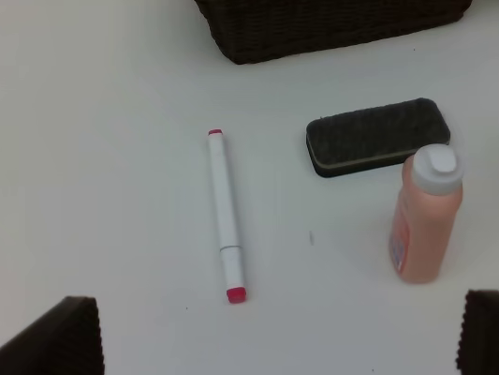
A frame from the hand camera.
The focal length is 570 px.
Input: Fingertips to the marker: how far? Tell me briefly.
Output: About 29.4 cm from the marker.
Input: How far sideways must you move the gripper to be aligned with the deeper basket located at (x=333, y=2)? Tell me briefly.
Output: Looks like 6.0 cm to the right.
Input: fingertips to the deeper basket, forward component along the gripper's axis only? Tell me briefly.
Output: 40.7 cm ahead.
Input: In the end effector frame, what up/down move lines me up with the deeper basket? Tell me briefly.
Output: Moving 1.9 cm up aligns it.
